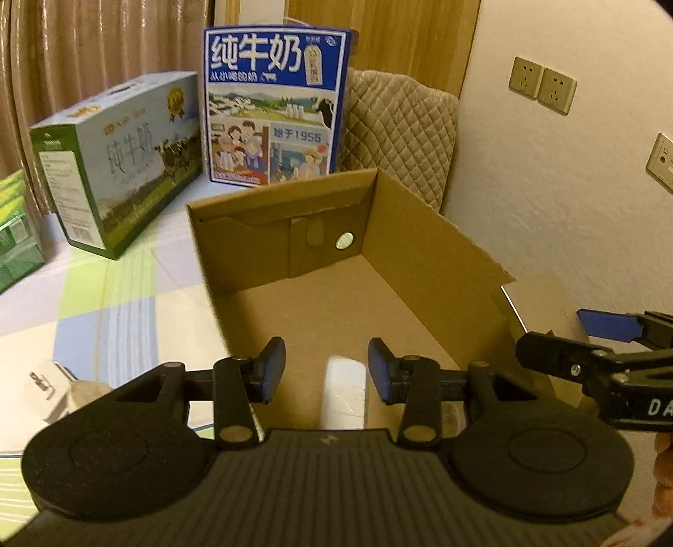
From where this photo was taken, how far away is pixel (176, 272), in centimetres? 37 cm.
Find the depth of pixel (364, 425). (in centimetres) 26 cm.
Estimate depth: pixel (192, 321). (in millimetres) 320 mm.
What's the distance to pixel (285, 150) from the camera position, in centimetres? 47 cm.
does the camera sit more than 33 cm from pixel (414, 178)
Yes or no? Yes.
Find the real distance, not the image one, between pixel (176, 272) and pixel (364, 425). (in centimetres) 29 cm.
